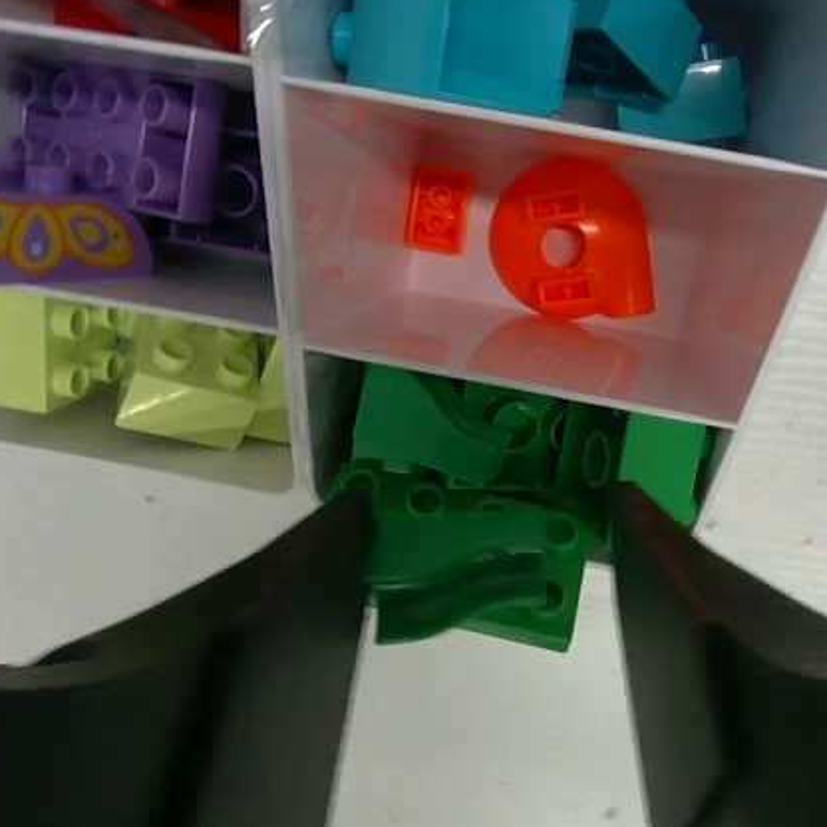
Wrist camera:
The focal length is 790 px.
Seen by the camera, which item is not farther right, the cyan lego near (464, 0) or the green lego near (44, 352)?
the green lego
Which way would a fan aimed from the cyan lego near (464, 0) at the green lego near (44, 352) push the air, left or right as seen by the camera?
left
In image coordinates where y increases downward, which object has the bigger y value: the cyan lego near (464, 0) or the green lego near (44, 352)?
the green lego
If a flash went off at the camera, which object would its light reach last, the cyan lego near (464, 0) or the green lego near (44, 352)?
the green lego
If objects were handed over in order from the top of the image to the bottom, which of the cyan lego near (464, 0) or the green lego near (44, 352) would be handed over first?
the cyan lego
